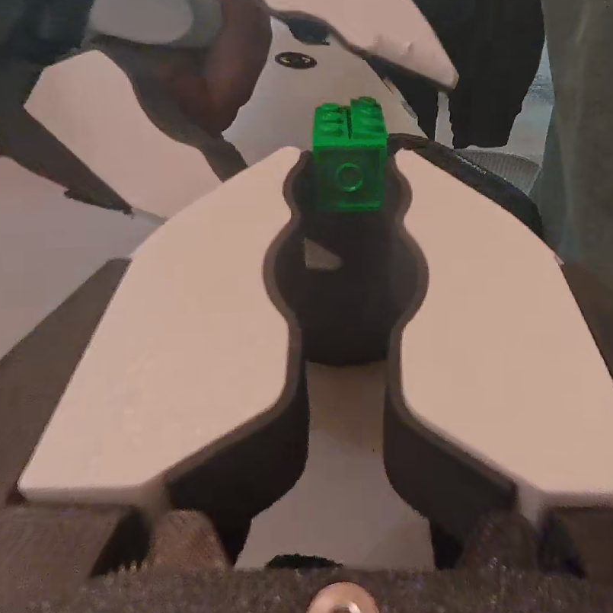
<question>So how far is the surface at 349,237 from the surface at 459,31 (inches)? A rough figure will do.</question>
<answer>37 in</answer>
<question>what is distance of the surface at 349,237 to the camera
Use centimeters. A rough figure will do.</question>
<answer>15 cm</answer>
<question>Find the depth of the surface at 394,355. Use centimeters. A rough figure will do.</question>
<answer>8 cm</answer>
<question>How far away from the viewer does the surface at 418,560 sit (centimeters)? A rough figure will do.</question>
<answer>21 cm</answer>
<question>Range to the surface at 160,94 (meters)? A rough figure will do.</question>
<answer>0.16 m</answer>
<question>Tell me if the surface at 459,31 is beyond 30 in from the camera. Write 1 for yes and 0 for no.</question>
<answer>1</answer>
